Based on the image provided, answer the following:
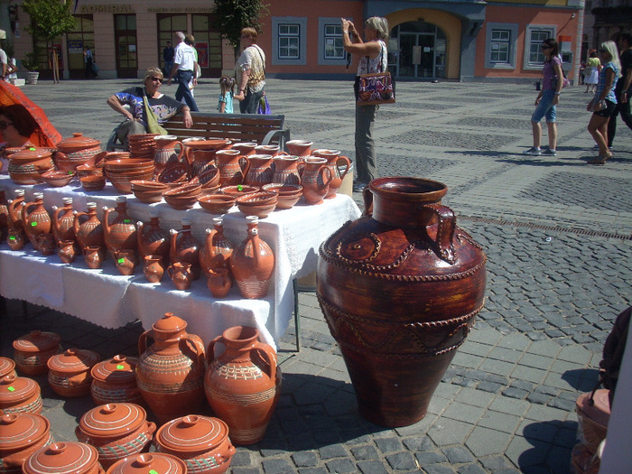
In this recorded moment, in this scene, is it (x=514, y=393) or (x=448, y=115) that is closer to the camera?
(x=514, y=393)

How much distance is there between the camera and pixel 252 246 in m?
2.98

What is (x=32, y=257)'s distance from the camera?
143 inches

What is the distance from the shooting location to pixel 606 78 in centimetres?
874

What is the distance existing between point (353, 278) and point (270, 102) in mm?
14998

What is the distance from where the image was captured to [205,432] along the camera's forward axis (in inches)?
97.6

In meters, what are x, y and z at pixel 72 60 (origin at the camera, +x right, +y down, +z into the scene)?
(-11.86, -8.63, 28.16)

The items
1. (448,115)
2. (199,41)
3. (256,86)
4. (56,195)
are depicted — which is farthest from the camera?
(199,41)

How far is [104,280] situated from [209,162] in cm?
101

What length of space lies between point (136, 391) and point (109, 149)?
10.4 feet

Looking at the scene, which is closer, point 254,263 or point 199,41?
point 254,263

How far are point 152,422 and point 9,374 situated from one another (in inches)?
32.1

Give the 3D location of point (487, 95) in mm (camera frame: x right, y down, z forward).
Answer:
(6245, -5174, 21078)

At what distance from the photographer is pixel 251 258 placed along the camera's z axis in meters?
2.93

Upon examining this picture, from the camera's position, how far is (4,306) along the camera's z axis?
415cm

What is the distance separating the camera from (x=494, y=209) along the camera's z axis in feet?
21.8

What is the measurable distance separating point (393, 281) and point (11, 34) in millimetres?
29582

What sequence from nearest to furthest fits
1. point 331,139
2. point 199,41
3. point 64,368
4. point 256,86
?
point 64,368 < point 256,86 < point 331,139 < point 199,41

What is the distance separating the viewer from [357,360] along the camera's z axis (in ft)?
9.22

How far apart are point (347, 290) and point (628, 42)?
8.23m

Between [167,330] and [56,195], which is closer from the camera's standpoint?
[167,330]

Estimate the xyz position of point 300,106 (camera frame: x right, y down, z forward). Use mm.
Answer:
(-442, -3666, 16172)

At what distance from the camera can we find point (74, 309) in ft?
11.4
